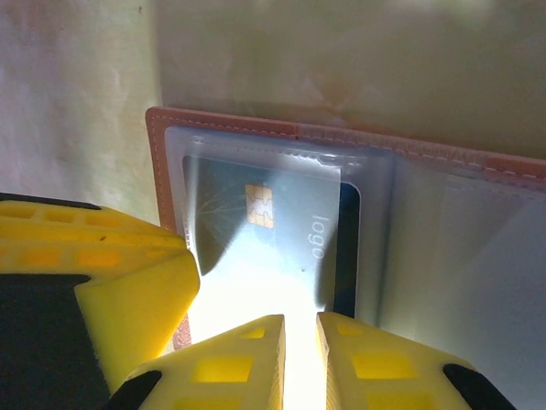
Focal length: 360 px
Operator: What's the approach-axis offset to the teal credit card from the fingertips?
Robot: 17 mm.
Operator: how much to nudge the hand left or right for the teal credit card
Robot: Left 10 mm.
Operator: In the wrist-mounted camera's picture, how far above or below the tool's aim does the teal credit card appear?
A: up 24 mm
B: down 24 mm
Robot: A
